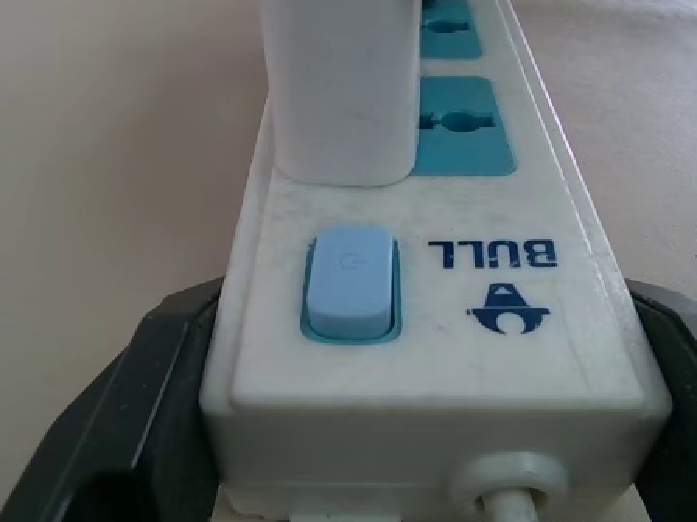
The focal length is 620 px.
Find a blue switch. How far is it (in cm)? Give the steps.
Pixel: (350, 286)
Edges: (305, 284), (395, 284)
Size in pixels = 395 - 305 = 90 px
Physical size ≈ 1.2 cm
Depth = focal length × physical size / size in pixels = 620 × 1.2 / 90 = 8.3 cm
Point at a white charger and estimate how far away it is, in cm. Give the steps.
Pixel: (332, 30)
Edges: (262, 30), (417, 30)
Size in pixels = 417 - 262 = 155 px
Physical size ≈ 2.2 cm
Depth = focal length × physical size / size in pixels = 620 × 2.2 / 155 = 8.8 cm
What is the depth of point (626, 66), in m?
0.197
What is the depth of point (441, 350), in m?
0.077
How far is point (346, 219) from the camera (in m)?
0.095
